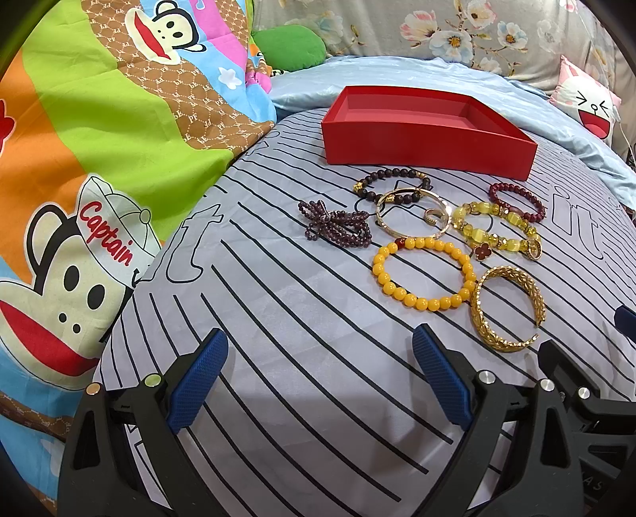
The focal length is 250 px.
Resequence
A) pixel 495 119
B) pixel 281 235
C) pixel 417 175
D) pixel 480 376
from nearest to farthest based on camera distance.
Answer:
pixel 480 376 → pixel 281 235 → pixel 417 175 → pixel 495 119

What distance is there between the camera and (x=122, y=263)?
7.74 inches

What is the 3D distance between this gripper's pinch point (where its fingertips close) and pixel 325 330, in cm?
0.7

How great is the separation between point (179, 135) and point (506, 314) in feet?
1.304

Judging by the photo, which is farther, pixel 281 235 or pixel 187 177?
pixel 187 177

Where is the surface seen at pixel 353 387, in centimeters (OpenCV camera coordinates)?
(1.7, 6.4, 10.9)

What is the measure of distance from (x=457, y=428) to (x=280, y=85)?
26.98 inches

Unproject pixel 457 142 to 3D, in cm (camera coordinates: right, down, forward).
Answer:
(13.9, -11.5, 19.5)

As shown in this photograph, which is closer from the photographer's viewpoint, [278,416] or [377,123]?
[278,416]

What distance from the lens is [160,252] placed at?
0.197 meters

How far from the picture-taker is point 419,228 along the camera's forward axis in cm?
17.4

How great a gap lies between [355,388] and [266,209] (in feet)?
0.539

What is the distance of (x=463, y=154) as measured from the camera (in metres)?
0.202

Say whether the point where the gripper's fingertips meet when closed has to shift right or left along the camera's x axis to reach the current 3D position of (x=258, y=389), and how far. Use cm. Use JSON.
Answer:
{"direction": "left", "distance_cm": 3.1}

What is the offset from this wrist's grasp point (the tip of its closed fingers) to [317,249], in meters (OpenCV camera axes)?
(0.000, -0.042, 0.044)

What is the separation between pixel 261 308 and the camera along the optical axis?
14.7 centimetres

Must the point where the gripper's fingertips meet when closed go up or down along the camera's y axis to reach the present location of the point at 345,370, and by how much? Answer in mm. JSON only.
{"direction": "down", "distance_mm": 22}

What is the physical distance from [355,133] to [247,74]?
0.485 meters

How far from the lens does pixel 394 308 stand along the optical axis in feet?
0.446

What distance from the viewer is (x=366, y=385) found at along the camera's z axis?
0.109 m

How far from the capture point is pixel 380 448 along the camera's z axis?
0.086m

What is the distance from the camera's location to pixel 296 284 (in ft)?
0.513

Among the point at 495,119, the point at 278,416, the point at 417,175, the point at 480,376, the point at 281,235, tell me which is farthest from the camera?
the point at 495,119

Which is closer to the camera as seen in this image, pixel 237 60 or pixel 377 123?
pixel 377 123

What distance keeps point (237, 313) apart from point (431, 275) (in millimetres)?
126

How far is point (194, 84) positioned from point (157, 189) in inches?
8.92

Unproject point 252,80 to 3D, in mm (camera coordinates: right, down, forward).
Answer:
(-150, -406, 437)
